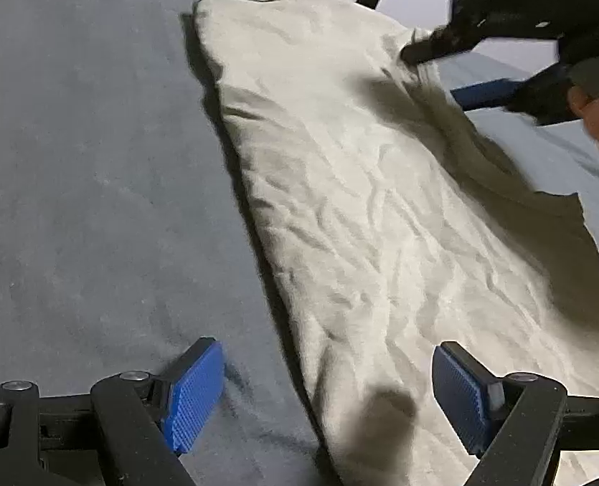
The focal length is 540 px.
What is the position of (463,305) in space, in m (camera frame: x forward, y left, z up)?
(0.205, -0.064, -0.025)

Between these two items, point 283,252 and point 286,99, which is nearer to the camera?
point 283,252

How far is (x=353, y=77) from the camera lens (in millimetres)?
299

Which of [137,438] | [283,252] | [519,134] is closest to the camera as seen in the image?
[137,438]

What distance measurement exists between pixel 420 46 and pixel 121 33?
0.164m

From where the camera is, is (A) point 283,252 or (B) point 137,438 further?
(A) point 283,252

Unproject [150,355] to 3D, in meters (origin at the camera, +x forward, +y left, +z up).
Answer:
(0.141, 0.041, -0.031)

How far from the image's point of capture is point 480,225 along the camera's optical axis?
252 millimetres

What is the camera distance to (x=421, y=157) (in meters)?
0.270

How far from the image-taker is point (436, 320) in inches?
7.54

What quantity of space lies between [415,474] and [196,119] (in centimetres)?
17.1

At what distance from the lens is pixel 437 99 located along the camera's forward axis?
0.991 ft

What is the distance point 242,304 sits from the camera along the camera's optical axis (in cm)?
16.9

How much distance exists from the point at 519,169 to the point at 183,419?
0.300 metres

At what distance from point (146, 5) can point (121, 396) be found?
0.276 m

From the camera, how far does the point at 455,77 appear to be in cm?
42.3

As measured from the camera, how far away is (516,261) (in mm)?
242

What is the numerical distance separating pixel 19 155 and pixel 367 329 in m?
0.137

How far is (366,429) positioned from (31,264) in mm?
109

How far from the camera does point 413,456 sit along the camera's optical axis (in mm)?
147

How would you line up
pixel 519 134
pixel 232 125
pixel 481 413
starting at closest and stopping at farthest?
1. pixel 481 413
2. pixel 232 125
3. pixel 519 134

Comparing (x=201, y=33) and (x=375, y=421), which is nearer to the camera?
(x=375, y=421)

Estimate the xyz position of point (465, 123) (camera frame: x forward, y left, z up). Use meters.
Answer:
(0.296, -0.096, 0.069)
